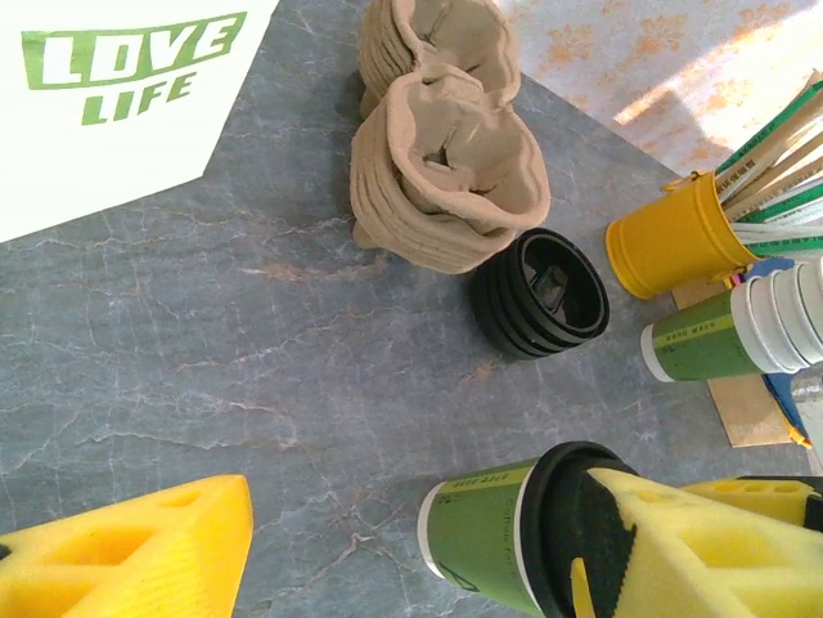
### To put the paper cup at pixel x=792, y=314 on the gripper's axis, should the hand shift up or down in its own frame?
down

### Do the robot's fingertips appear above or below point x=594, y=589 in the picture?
above

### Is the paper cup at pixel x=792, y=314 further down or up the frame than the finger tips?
up

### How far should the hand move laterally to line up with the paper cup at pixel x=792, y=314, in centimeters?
29.7 cm to the right

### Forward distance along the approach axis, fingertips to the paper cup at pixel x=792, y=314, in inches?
11.3 in

